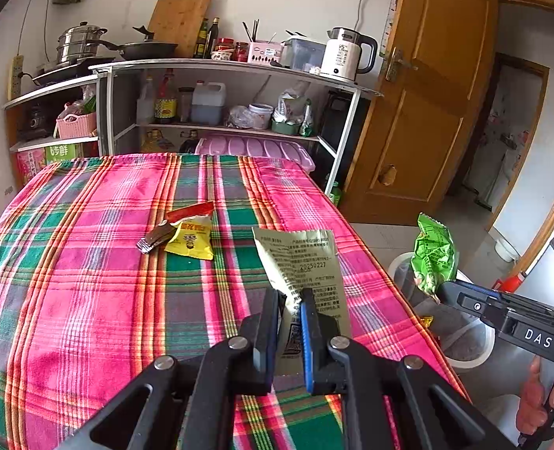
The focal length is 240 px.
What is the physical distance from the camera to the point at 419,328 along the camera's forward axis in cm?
21.1

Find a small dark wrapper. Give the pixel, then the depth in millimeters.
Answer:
[153,238], 242 millimeters

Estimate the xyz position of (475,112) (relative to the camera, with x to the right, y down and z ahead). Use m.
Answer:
(1.221, -0.722, 0.998)

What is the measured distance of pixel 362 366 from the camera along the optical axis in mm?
60

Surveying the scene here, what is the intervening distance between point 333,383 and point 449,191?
2998mm

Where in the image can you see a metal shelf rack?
(227,93)

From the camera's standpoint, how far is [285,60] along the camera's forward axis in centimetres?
93.5

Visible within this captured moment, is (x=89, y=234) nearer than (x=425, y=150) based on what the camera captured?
Yes

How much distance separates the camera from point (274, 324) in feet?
0.28

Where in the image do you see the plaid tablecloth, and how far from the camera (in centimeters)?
(95,277), 19.0 centimeters

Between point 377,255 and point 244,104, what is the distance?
1079 mm

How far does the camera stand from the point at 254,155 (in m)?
1.04

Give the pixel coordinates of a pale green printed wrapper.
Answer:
(302,265)

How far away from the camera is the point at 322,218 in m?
0.35

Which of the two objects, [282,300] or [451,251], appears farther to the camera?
[451,251]

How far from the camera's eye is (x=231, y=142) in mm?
1134

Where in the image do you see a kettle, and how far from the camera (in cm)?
[345, 59], 74.6 cm

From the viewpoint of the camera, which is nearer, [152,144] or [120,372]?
[120,372]

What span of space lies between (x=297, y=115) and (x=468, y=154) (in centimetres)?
237.5

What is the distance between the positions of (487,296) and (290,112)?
117.7 centimetres

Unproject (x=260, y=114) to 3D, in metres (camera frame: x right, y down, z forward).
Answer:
(-0.085, -0.551, 1.114)

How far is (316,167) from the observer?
1331mm

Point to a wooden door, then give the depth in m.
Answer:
(420, 112), 0.983 m
